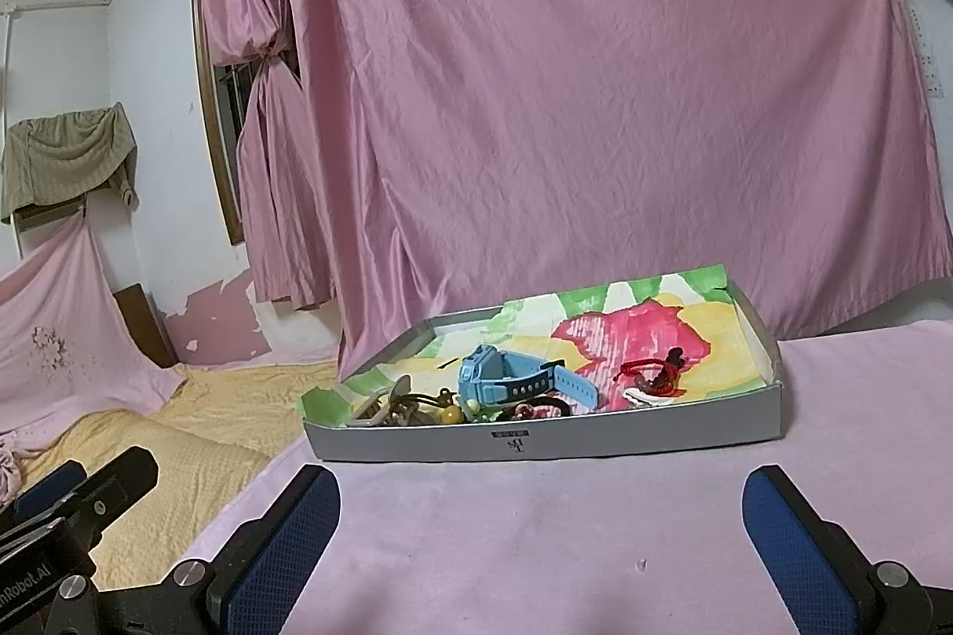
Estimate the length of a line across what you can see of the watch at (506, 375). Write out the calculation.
Actual span ≈ 9.4 cm
Endpoints: (459, 374), (585, 378)
Apparent span = √((585 − 459)² + (378 − 374)²) = 126 px
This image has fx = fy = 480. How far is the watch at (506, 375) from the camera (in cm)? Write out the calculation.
Distance = focal length × actual span / apparent span = 480 × 9.4 / 126 = 35.8 cm
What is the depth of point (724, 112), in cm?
93.9
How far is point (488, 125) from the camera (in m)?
1.063
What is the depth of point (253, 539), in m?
0.073
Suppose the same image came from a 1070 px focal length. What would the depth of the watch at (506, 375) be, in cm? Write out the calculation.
Distance = focal length × actual span / apparent span = 1070 × 9.4 / 126 = 79.8 cm
